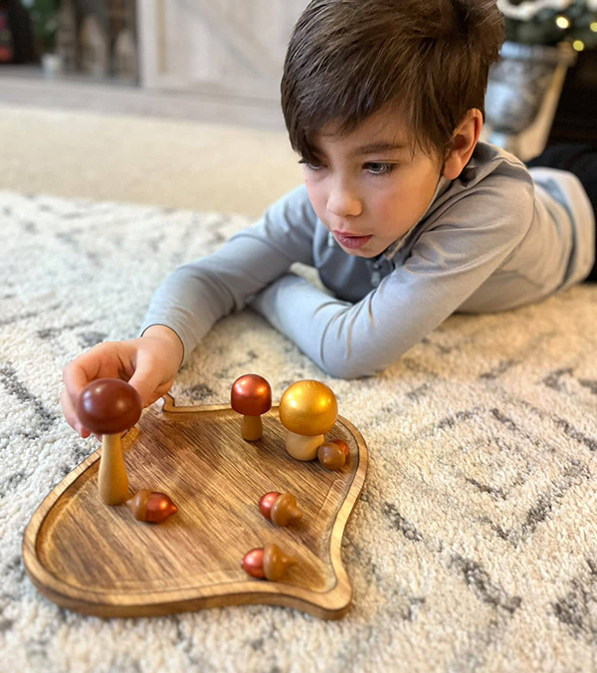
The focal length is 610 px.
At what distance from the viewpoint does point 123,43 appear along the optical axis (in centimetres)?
233

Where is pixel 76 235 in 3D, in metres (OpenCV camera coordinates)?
(-0.39, -0.18, 1.06)

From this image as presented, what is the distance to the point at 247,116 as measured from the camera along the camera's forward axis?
86.0 inches

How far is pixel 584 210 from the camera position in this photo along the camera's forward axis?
0.99m

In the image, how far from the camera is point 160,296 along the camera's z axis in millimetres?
756

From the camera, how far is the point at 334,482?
21.8 inches

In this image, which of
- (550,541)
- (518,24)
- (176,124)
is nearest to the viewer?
(550,541)

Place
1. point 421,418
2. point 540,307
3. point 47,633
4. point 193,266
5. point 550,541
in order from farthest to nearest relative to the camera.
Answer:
point 540,307
point 193,266
point 421,418
point 550,541
point 47,633

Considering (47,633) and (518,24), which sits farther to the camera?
(518,24)

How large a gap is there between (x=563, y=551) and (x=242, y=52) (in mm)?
1991

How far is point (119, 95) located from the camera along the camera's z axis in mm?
2209

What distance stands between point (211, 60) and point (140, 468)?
75.6 inches

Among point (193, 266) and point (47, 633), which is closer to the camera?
point (47, 633)

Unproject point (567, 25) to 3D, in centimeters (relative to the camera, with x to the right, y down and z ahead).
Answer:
(71, -82, 162)

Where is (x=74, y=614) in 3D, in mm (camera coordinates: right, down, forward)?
(-160, 198, 434)

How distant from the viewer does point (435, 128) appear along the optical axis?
1.94 feet

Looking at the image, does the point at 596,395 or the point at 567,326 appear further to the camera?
the point at 567,326

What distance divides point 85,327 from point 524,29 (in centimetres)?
145

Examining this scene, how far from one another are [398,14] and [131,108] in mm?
1876

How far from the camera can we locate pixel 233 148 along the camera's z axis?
182 centimetres

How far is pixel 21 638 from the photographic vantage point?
0.42 m

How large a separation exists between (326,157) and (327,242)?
0.81ft

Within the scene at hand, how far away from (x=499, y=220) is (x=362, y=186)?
0.19 metres
